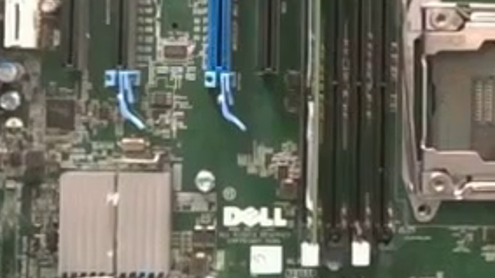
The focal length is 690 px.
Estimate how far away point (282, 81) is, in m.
0.30
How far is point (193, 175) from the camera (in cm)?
29.3
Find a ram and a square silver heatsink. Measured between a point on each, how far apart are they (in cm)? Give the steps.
Ram: at (312, 58), depth ≈ 28.6 cm
Square silver heatsink: at (116, 222), depth ≈ 28.2 cm
Gap in the image plane ≈ 10.5 cm
Depth gap = 28.6 - 28.2 = 0.4 cm
Straight-line distance = √(gap in the image plane² + depth gap²) = √(10.5² + 0.4²) = 10.5 cm
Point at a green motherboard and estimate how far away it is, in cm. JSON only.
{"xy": [266, 198], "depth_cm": 29.4}
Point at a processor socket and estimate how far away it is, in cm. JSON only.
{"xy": [490, 93], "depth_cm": 29.8}
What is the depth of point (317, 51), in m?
0.28
